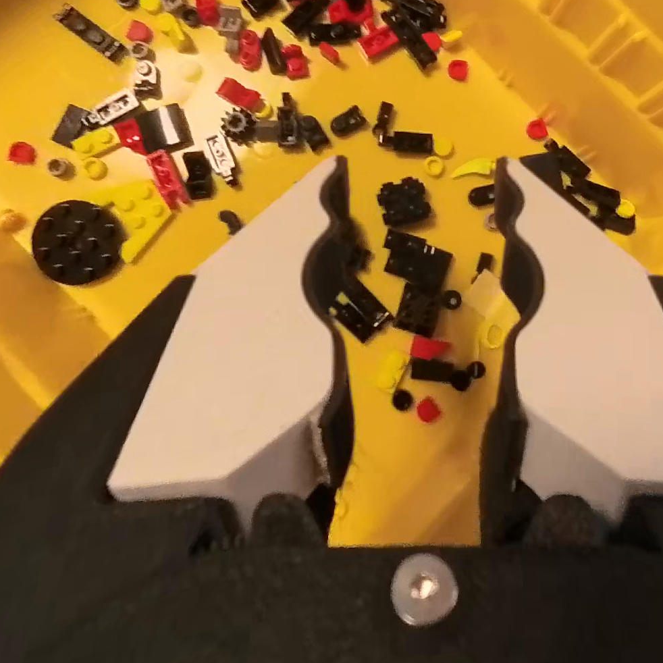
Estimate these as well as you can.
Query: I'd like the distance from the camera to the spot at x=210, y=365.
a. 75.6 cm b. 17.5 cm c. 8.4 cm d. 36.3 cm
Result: c
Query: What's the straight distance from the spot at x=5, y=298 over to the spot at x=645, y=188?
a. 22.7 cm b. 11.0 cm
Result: a
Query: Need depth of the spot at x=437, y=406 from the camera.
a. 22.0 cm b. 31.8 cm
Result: a
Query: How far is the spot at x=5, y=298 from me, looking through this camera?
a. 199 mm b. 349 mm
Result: a
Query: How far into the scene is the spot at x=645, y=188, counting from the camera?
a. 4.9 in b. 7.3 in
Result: b
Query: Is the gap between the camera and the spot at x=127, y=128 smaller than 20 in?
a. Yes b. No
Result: a
